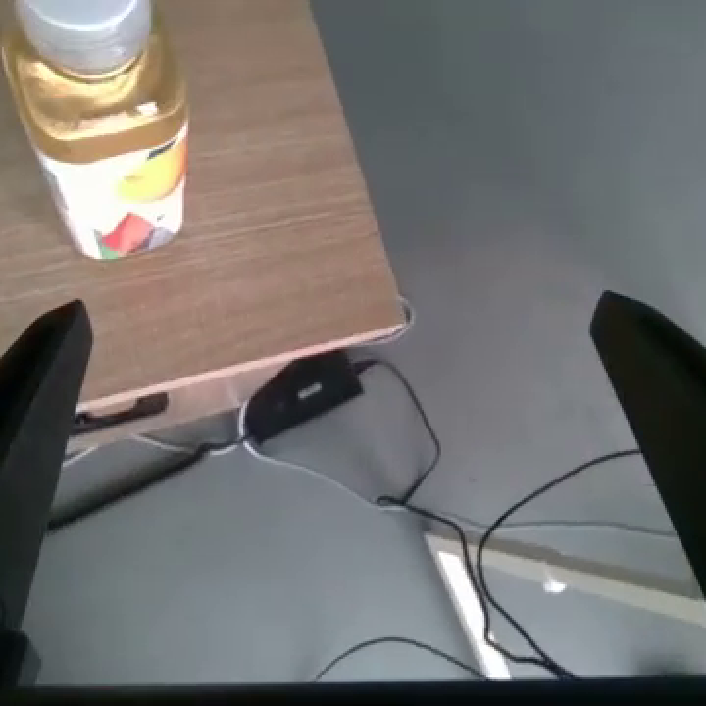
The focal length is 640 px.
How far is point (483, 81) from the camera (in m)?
1.24
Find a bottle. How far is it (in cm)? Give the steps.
Location: (97, 81)
Edge pixels: (33, 141), (185, 91)
Apparent size = sqrt((185 - 33)**2 + (141 - 91)**2) = 160 px
Actual size ~ 5.9 cm
Distance from the camera = focal length * actual size / apparent size = 640 * 5.9 / 160 = 23.6 cm
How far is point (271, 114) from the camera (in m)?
0.39
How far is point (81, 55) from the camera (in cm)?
20.4
